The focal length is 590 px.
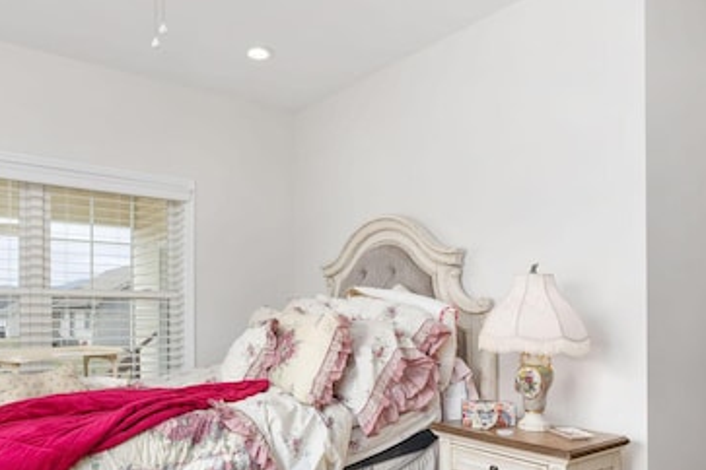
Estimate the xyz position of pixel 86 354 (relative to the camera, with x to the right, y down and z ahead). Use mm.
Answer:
(-1544, 698, 3344)

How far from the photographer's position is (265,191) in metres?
4.53

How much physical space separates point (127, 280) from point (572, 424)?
112 inches

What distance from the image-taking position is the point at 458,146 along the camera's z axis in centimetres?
334

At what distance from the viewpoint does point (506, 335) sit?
7.78ft

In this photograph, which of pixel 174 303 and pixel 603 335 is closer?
pixel 603 335

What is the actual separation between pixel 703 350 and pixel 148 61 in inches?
135

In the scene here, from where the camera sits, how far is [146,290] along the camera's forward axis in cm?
396

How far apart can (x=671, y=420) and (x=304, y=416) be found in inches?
61.2

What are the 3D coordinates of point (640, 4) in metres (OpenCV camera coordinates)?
(1.17, -0.93, 2.58)

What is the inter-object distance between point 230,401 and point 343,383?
0.50m

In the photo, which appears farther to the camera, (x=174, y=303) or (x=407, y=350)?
(x=174, y=303)

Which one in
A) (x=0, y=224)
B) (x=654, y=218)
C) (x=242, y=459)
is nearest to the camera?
(x=242, y=459)

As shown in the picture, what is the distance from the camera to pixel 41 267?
353 cm

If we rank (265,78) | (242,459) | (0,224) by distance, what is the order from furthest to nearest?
(265,78) > (0,224) > (242,459)

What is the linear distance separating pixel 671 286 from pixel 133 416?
2.23 metres

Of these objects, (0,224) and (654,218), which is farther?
(0,224)

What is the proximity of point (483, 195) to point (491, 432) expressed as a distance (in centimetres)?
129

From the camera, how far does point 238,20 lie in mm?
3257

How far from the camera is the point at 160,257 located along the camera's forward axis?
13.3 feet

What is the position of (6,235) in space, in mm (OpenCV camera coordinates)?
(-2026, 15, 3443)

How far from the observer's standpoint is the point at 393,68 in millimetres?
3827

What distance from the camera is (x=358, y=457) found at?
245 cm
